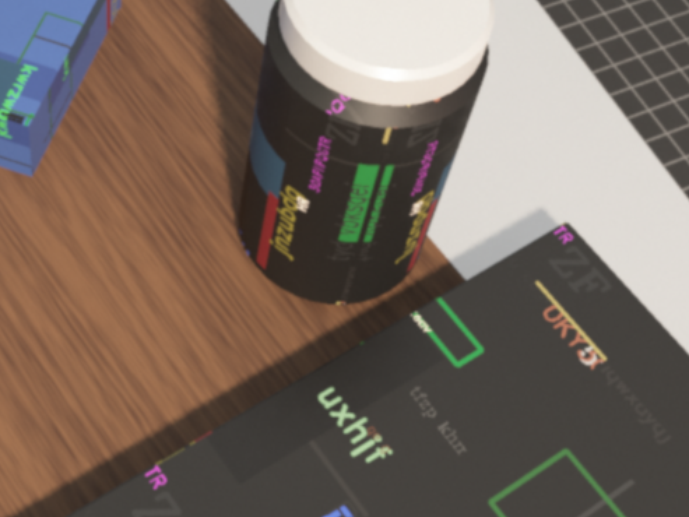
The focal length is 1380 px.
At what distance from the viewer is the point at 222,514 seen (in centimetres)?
41.3

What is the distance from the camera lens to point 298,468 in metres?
0.42

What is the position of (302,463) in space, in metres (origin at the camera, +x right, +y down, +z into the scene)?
(-0.013, 0.063, 0.426)

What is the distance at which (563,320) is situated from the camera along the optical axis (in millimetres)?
468

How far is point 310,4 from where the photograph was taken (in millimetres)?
385

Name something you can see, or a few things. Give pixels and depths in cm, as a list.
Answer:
- box (21,48): 48.2 cm
- jar (361,108): 38.9 cm

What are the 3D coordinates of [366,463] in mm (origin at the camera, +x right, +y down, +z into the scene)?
(7, 64, 429)

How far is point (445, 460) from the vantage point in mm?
434

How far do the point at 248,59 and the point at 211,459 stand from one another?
0.589 ft

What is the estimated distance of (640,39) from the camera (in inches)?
59.85

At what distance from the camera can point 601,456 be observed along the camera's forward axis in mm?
443

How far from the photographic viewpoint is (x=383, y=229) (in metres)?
0.44
